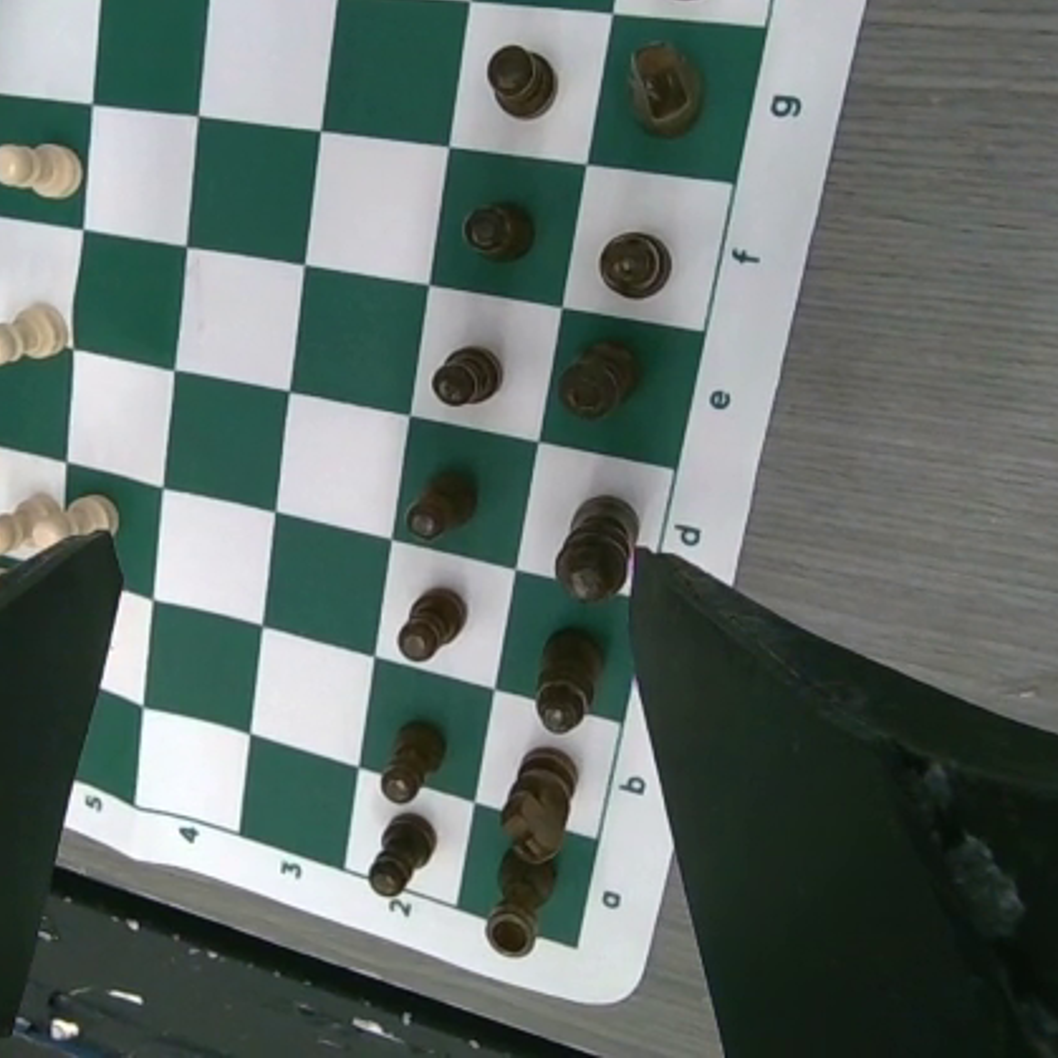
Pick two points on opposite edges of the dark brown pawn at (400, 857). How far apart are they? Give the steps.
Physical span ≈ 2.4 cm
Edge pixels: (383, 894), (420, 819)
Apparent span = √((420 - 383)² + (894 - 819)²) = 84 px
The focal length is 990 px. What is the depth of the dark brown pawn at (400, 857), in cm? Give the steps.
Depth = focal length · physical span / apparent span = 990 · 2.4 / 84 = 28.3 cm
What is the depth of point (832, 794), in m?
0.08
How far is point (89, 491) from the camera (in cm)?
31.6
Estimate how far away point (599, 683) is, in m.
0.28
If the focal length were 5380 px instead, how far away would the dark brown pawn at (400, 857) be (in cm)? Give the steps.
Depth = focal length · physical span / apparent span = 5380 · 2.4 / 84 = 153.7 cm
